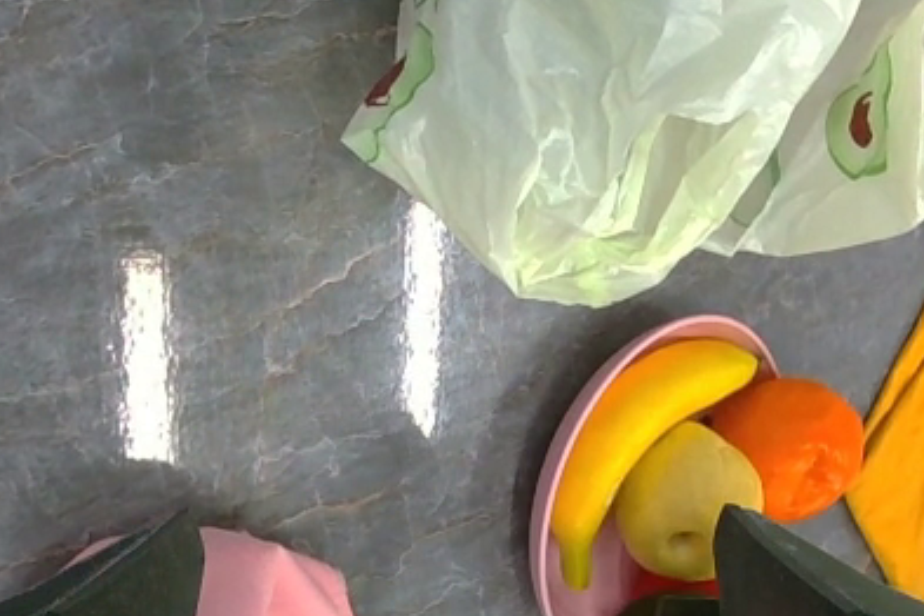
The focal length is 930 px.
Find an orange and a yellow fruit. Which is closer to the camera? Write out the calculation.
Orange: pixel (793, 429), depth ≈ 48.1 cm
Yellow fruit: pixel (690, 476), depth ≈ 43.5 cm
Depths: 43.5 < 48.1
Closer to the camera: yellow fruit
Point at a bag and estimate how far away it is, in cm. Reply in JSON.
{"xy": [621, 17], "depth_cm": 28.3}
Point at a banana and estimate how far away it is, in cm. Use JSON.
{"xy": [683, 377], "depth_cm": 45.2}
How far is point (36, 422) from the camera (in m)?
0.298
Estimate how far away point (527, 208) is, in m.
0.276
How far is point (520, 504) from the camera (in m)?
0.452
